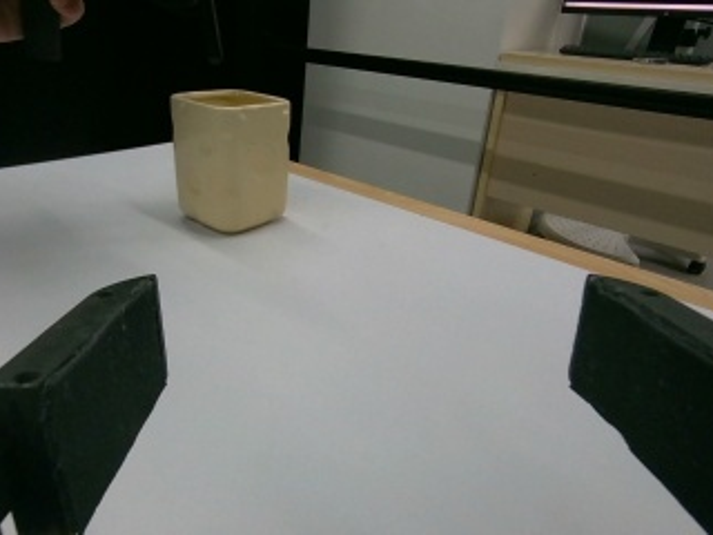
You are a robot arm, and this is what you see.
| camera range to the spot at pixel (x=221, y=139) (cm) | 38 |
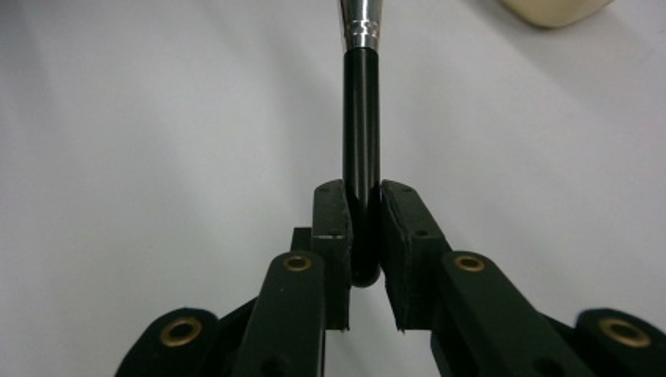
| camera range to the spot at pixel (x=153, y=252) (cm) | 14 |
